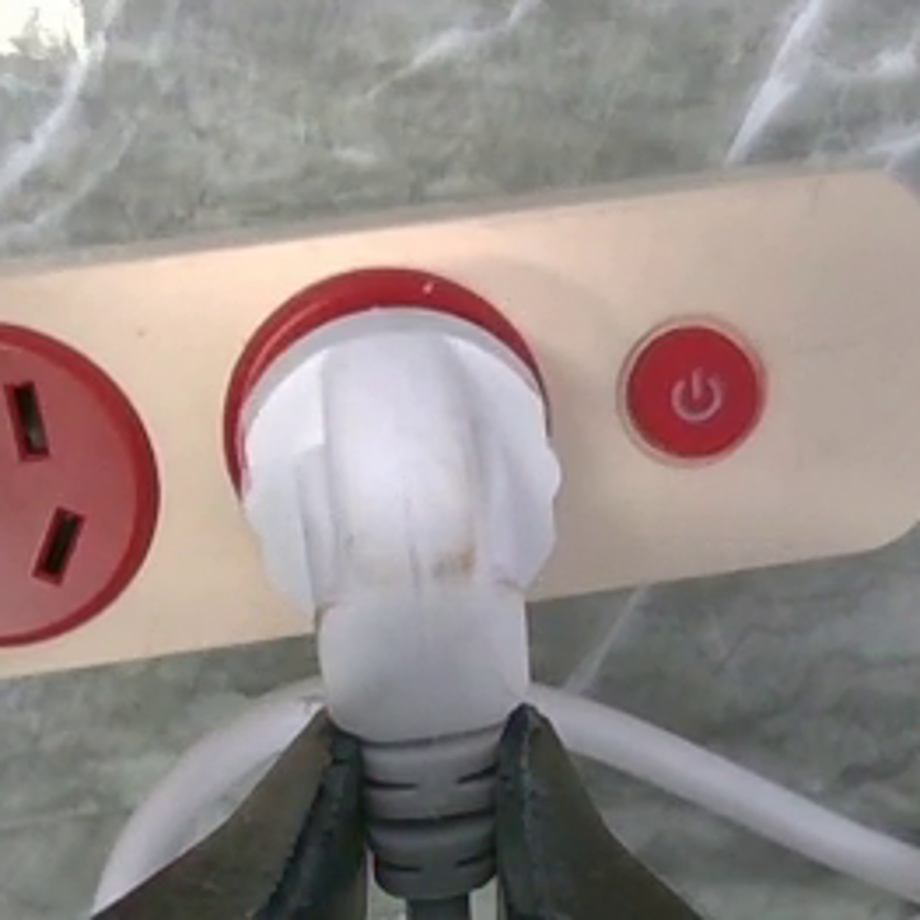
1. Would a 30mm slot accommodate the red switch widthwise? Reply YES or NO.
YES
2. Taking depth into account, what's the distance between the white plug near (393, 491) and the red switch near (697, 393), in millimetres? Roughly is fine.
Around 46mm
3. which is nearer, the white plug or the red switch
The white plug
